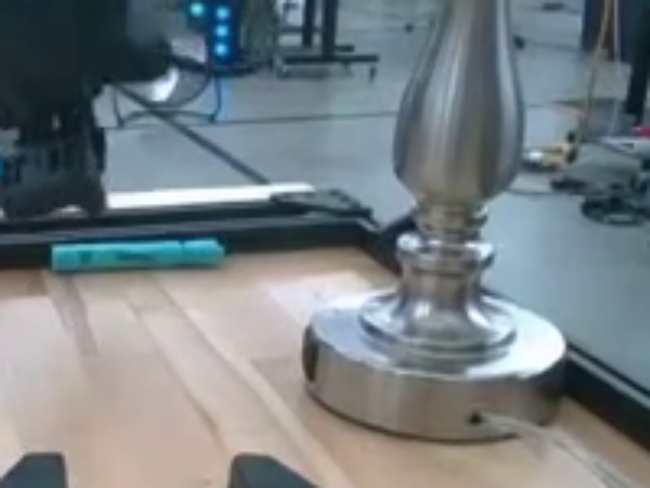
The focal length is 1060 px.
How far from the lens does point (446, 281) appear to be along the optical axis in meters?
0.559

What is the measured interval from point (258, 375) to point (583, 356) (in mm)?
172

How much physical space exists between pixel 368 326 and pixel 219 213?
332 millimetres

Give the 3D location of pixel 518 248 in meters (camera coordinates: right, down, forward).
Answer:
(0.596, 0.027, 3.766)

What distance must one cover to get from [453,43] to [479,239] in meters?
0.102

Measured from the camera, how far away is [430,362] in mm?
542

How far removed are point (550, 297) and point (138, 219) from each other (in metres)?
2.618

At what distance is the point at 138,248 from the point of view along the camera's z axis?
777 millimetres

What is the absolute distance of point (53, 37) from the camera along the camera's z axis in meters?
0.508

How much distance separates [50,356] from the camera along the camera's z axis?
2.003ft

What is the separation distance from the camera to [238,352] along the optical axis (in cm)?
63.7

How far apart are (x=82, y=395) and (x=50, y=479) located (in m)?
0.486

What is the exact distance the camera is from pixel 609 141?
451.9cm

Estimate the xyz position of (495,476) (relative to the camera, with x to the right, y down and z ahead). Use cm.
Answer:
(7.5, 10.7, 51.4)

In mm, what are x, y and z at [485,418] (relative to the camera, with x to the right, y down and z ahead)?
(73, 84, 537)

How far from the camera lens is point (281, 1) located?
522.1 centimetres

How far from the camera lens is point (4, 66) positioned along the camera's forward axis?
52.1 centimetres
